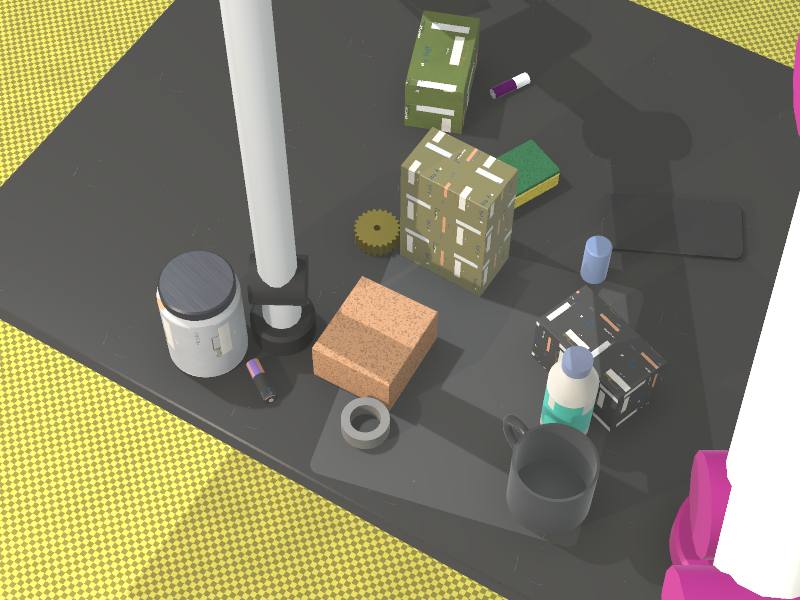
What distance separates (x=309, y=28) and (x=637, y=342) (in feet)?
2.03

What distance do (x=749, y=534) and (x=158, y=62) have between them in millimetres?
1092

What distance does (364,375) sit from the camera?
150.0cm

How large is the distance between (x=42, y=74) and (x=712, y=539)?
1722 mm

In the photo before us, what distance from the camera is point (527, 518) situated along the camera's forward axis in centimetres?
144.6

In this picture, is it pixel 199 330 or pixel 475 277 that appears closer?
pixel 199 330

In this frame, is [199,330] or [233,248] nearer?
[199,330]

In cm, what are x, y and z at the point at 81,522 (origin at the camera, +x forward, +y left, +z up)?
(216.1, 46.8, -32.7)

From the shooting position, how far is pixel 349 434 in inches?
59.03

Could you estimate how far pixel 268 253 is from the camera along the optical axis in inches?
56.30

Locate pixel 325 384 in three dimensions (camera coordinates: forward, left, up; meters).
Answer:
(1.553, 0.079, -0.089)

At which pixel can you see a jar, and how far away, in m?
(202, 313), 1.454 m

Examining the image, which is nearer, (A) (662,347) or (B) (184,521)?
(A) (662,347)

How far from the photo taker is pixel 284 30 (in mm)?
1829

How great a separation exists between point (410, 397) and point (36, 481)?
0.87m

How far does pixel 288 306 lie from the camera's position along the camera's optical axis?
151.7 centimetres

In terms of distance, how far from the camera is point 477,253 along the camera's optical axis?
155.1 centimetres

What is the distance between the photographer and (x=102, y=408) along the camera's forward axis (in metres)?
2.27
